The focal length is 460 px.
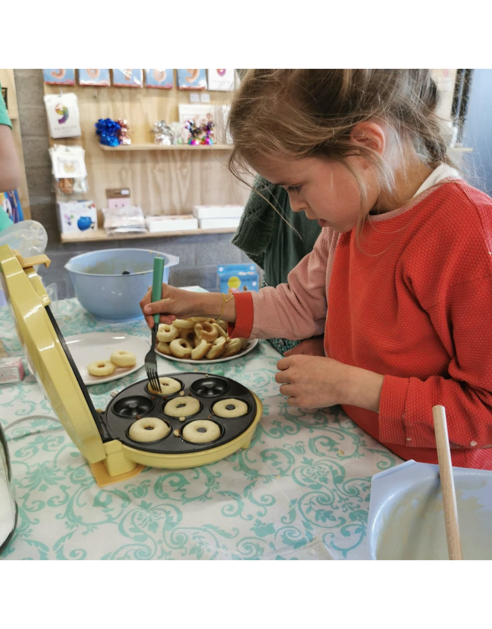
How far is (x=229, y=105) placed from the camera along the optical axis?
2.25 ft

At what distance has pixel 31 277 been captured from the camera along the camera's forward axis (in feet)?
2.02

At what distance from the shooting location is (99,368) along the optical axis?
0.93 m

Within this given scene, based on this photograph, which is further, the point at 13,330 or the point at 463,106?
the point at 13,330

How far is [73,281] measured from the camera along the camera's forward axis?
124cm

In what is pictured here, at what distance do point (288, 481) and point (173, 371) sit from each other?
1.31 ft

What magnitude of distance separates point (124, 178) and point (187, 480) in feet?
7.84

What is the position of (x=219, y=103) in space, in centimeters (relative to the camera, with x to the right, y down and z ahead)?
(-4, -33, 72)

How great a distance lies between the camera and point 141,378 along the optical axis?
94 cm

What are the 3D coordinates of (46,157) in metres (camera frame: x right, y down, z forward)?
(-1.09, -0.86, 2.50)

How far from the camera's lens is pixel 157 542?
55 cm

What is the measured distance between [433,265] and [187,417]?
432 millimetres

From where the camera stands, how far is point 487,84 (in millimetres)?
1563

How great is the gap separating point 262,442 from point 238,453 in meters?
0.05

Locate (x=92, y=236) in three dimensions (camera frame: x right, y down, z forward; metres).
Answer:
(-0.85, -0.43, 2.55)

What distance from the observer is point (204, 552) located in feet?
1.75

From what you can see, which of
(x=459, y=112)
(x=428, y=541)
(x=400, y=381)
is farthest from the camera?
(x=459, y=112)

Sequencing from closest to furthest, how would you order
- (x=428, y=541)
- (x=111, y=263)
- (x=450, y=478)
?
1. (x=450, y=478)
2. (x=428, y=541)
3. (x=111, y=263)

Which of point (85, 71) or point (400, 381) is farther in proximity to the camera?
point (85, 71)

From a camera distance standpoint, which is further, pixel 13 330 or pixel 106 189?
pixel 106 189

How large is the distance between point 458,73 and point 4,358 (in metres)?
1.01

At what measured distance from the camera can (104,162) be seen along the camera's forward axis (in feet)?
8.63

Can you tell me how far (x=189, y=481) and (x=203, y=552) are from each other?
125mm
